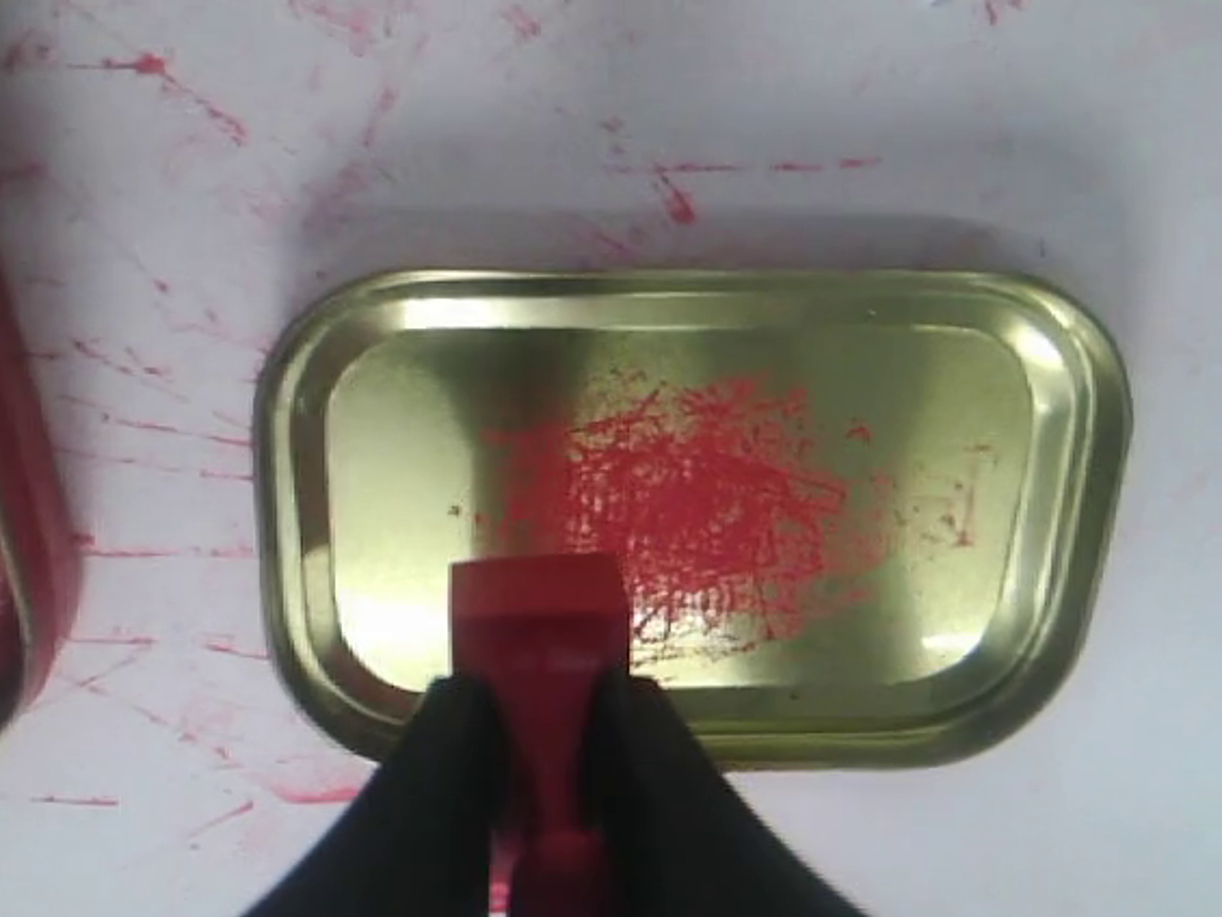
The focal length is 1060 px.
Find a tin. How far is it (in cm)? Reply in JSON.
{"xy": [848, 476], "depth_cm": 17.8}
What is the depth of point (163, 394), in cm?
16.8
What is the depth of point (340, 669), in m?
0.18
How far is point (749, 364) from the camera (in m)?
0.17
